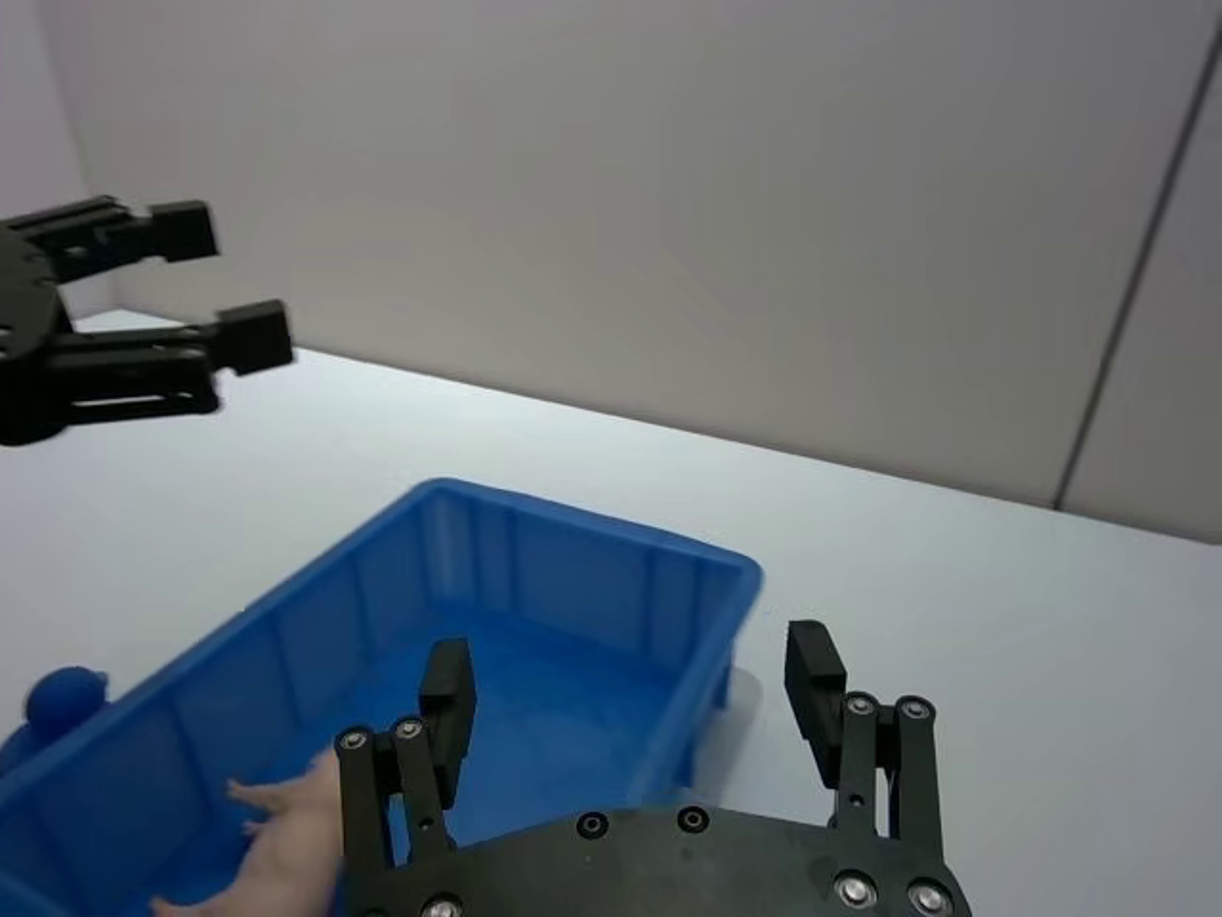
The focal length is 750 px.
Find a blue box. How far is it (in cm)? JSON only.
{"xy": [600, 621], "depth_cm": 37.2}
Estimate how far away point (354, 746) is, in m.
0.137
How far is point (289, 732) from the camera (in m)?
0.313
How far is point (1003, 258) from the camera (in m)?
0.462
